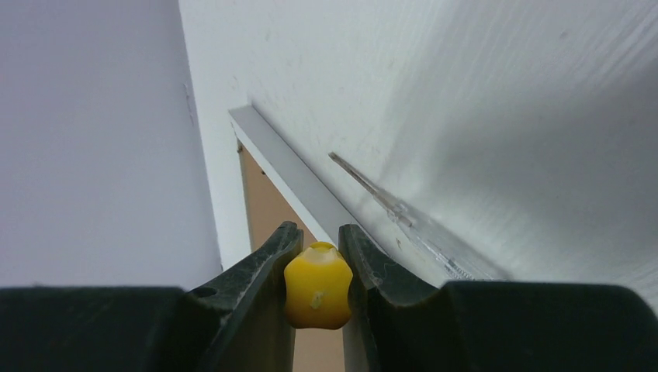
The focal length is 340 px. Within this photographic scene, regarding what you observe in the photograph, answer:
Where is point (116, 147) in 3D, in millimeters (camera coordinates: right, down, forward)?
(-357, -65, 567)

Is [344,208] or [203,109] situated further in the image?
[203,109]

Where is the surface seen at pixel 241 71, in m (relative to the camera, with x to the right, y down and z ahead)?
(-0.081, -0.109, 0.322)

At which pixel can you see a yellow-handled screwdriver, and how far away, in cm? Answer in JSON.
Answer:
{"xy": [316, 286], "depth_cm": 9.6}

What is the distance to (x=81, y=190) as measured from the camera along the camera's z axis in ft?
1.94

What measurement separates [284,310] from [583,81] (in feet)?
0.36

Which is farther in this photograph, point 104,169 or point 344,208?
point 104,169

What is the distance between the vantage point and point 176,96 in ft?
1.85

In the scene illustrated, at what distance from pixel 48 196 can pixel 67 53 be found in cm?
26.8

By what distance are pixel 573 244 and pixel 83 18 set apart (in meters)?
0.54

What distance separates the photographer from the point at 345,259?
4.54 inches

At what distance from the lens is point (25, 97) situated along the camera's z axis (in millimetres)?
437

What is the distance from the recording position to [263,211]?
1.200 ft

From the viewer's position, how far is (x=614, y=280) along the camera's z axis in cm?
10.8

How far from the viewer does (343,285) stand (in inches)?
3.82

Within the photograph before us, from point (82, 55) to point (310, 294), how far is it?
1.669 ft

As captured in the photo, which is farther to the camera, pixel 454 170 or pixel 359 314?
pixel 454 170

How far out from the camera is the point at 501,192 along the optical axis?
0.434ft
